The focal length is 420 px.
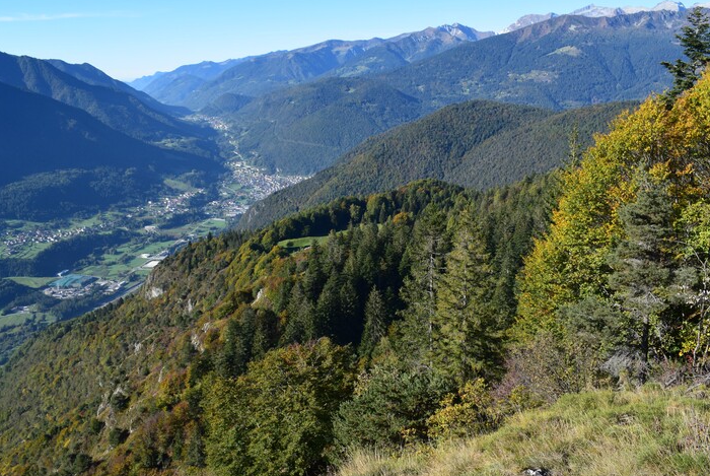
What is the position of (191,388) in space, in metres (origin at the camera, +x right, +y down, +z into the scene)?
(-25.09, 23.04, 64.82)

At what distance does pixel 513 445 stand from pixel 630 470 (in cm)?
373

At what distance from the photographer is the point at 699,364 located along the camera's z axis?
16.5 metres

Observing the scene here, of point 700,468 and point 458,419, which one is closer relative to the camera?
point 700,468

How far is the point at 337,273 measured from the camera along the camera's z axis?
79139 mm

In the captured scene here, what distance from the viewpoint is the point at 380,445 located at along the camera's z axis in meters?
18.7

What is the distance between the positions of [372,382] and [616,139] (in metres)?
23.3

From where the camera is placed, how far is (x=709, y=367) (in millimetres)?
16796

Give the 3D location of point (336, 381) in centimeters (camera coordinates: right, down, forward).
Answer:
(-136, 1048, 3081)

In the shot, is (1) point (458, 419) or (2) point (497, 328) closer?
(1) point (458, 419)

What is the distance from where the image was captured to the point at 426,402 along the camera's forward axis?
19.7 m

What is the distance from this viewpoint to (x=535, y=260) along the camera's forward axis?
34310 mm

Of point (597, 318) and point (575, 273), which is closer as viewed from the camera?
point (597, 318)

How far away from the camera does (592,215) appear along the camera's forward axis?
92.0 feet

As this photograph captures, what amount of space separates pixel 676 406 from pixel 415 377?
38.2 ft

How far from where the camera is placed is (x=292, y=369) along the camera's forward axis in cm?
3142

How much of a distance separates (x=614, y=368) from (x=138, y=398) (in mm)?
81355

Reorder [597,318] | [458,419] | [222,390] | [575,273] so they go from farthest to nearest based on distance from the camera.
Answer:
[222,390] > [575,273] > [597,318] > [458,419]

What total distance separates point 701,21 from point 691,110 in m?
20.3

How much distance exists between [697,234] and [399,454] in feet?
54.4

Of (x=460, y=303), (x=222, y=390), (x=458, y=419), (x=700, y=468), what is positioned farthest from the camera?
(x=222, y=390)

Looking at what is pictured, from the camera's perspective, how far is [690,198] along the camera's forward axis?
2522cm

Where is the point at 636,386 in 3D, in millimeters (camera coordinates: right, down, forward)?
(10754, 5661, 15932)
